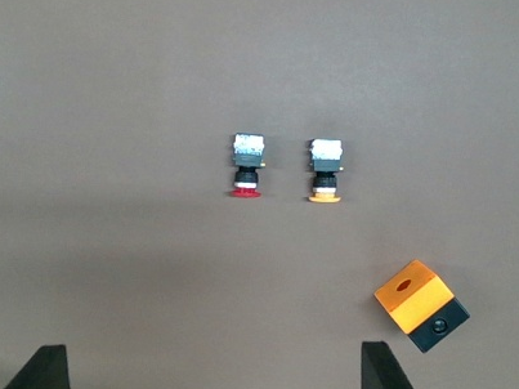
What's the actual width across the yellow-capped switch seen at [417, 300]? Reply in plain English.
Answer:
Around 8.9 cm across.
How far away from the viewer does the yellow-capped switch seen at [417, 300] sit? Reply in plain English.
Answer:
The camera is 57.4 cm from the yellow-capped switch seen at [417, 300].
